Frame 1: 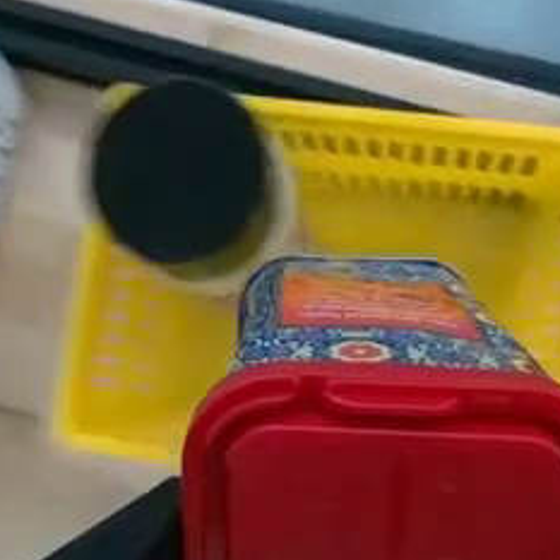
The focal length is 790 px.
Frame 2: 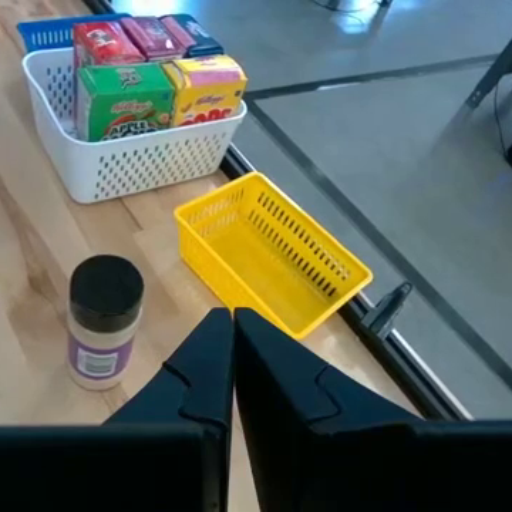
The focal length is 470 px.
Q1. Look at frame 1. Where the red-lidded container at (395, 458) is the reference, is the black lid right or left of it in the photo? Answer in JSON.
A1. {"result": "left"}

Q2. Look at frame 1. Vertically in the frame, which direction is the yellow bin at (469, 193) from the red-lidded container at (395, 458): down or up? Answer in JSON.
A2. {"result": "up"}

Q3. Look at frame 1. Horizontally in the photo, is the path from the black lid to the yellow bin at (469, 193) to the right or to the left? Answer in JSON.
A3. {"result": "right"}

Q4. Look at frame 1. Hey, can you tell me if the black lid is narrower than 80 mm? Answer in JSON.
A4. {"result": true}

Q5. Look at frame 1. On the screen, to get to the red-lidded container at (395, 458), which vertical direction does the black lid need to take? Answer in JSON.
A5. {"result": "down"}

